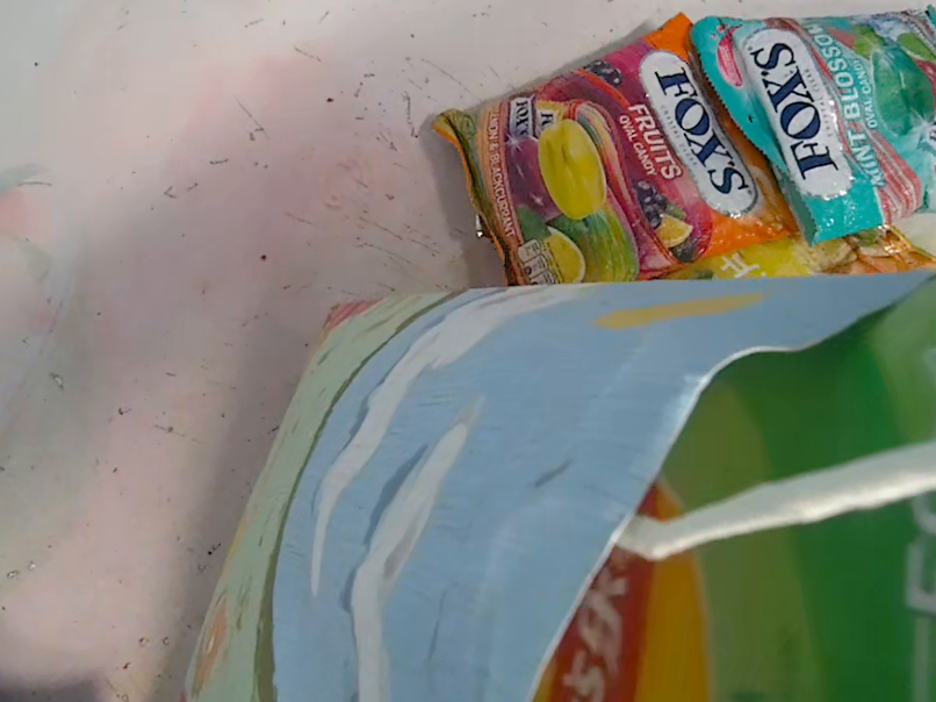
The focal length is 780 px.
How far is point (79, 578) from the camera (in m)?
0.367
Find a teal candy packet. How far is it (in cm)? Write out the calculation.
Location: (863, 106)
Endpoints: (841, 17), (883, 224)
Size in the image = sqrt((883 - 841)^2 + (224 - 17)^2) = 211 px
Real size: about 10.9 cm
Distance = focal length * real size / size in the image = 780 * 10.9 / 211 = 40.3 cm
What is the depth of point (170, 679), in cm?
35.8
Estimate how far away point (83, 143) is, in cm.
42.4
